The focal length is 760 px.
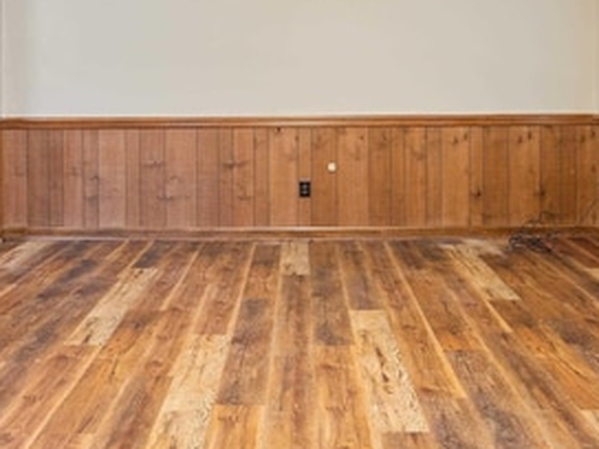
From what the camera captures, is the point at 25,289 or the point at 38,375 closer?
the point at 38,375

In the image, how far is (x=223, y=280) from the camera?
4.41m

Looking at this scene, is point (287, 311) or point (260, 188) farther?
point (260, 188)

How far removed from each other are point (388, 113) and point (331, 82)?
0.47 metres

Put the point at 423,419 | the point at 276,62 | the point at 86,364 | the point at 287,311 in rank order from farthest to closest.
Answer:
the point at 276,62
the point at 287,311
the point at 86,364
the point at 423,419

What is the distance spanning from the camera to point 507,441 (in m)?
2.42

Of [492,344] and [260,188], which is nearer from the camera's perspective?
[492,344]

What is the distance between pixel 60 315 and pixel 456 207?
2935 millimetres

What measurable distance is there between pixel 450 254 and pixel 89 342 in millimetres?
2512

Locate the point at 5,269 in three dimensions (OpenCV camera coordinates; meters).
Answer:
(-1.77, 0.26, 4.69)

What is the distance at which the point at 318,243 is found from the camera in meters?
5.41

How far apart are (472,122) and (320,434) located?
3481 millimetres

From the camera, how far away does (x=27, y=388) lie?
9.44ft

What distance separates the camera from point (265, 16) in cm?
538

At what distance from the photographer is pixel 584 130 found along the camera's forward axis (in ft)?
17.9

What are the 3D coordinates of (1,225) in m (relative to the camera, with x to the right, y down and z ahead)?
(-2.16, -0.01, 5.59)

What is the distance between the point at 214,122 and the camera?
5487 mm

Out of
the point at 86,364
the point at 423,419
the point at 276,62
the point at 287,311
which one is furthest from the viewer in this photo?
the point at 276,62

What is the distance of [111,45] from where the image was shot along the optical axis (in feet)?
17.9

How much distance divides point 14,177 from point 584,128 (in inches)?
164

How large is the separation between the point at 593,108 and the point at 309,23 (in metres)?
2.15

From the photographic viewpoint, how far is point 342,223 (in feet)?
18.2

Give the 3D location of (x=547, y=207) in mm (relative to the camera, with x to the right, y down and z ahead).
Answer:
(1792, -129, 5504)
